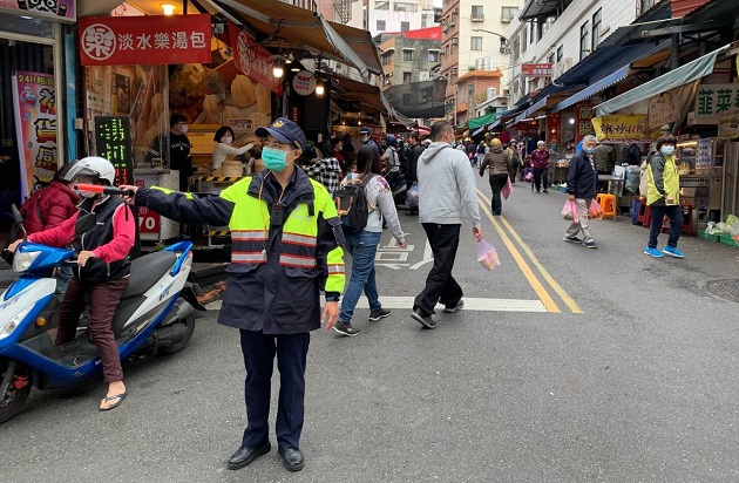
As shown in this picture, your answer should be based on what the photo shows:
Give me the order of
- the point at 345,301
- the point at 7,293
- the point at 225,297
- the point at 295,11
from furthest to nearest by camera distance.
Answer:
the point at 295,11
the point at 345,301
the point at 7,293
the point at 225,297

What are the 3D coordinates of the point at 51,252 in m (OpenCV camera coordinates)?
(-2.11, 0.07, 3.99)

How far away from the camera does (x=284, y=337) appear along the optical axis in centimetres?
330

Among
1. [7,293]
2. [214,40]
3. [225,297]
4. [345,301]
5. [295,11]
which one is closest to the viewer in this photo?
[225,297]

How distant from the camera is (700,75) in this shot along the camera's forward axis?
9.07 meters

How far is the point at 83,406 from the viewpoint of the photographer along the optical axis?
165 inches

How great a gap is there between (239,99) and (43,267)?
8.42m

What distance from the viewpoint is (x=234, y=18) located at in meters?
9.08

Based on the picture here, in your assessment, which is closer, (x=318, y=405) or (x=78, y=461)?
(x=78, y=461)

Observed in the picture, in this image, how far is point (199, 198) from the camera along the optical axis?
3180mm

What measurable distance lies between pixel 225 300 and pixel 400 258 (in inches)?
250

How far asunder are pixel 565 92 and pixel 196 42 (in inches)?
757

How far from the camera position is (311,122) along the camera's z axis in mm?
15438

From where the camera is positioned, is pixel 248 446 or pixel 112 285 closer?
pixel 248 446

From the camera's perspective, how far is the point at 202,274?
7309 mm

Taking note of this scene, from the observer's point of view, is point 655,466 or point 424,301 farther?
point 424,301

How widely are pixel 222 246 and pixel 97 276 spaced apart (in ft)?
13.7

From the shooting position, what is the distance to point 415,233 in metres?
11.9

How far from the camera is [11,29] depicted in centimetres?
679

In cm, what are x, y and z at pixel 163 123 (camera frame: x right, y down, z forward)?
(-303, -173, 883)

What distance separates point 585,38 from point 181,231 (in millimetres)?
24383

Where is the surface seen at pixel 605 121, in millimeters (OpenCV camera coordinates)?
(5858, -2980, 14891)

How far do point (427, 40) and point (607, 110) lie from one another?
6694cm
